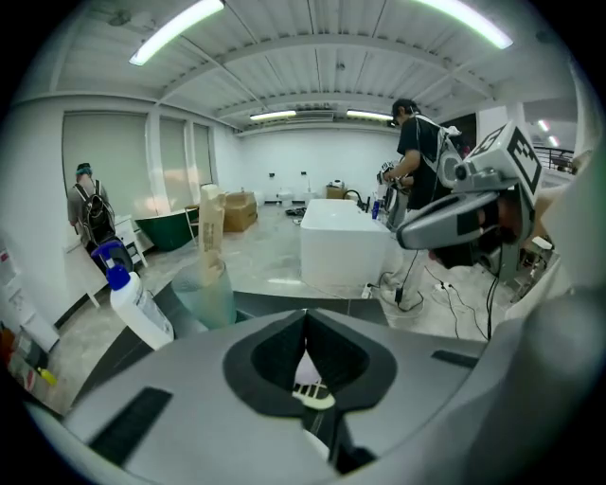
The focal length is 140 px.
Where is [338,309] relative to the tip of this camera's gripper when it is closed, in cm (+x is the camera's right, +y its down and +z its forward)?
(4.7, 5.8, 10.5)

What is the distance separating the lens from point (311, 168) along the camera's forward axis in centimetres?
400.6

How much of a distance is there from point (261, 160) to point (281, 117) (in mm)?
1409

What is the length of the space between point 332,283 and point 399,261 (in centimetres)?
97.2

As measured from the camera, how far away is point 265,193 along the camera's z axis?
4.465 m

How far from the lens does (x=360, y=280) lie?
1.243 m

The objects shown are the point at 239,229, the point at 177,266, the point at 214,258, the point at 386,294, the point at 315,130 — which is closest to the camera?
the point at 214,258

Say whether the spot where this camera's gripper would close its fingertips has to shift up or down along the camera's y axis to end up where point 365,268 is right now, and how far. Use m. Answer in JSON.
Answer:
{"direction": "down", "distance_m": 0.192}

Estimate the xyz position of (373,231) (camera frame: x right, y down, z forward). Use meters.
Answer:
(0.546, -0.073, 1.064)

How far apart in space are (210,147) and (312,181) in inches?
117.47

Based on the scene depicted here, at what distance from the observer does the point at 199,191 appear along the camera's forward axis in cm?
264.9

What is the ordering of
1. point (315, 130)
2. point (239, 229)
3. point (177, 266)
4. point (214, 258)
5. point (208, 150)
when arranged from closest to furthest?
point (214, 258), point (177, 266), point (239, 229), point (208, 150), point (315, 130)

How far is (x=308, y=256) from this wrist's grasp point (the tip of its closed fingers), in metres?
1.093

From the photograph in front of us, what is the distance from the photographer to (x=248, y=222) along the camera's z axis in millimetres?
2595

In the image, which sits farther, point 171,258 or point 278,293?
point 171,258

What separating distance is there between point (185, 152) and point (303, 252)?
3.313 metres

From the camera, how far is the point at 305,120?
10.203 ft

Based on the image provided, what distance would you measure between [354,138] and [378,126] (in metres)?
0.749

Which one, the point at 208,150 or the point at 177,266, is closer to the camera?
the point at 177,266

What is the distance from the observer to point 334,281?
1264mm

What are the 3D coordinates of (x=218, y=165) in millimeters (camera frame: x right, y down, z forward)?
(-2207, -1938, 3081)

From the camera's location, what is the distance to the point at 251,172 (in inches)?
166.05

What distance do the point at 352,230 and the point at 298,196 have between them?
362.9 centimetres

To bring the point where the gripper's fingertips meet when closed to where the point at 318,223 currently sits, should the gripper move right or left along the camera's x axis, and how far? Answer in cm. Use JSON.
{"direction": "right", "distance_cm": 11.3}

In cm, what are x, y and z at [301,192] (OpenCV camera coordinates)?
(-9.2, -151.6, 435.8)

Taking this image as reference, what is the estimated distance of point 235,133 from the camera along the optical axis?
11.440 ft

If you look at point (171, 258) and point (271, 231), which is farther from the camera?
point (271, 231)
